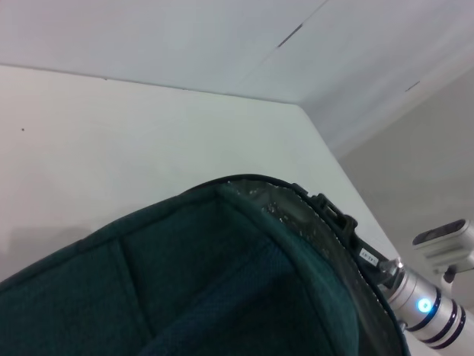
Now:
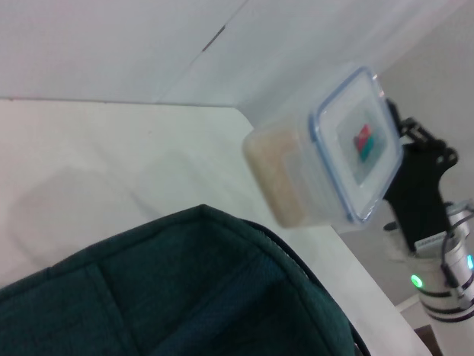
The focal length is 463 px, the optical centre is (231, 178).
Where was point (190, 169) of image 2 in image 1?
[252, 158]
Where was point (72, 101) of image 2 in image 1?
[155, 85]
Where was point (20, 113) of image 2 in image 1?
[112, 91]
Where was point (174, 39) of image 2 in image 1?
[253, 34]
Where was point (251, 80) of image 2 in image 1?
[318, 79]
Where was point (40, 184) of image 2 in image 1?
[126, 155]
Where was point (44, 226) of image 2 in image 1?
[127, 193]
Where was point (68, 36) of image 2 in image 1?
[163, 24]
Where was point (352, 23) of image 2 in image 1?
[424, 31]
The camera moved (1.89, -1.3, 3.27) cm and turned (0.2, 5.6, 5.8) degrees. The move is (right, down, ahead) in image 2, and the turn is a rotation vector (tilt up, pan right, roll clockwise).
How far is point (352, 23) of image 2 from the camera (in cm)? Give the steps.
Match in image 1: (424, 31)
Lens distortion: small
Without the rotation = (424, 31) rotated by (-0.2, -5.6, -5.8) degrees = (358, 22)
Shift in x = 358 - 352 = 6 px, too small to triangulate
Estimated depth ~ 88.6 cm
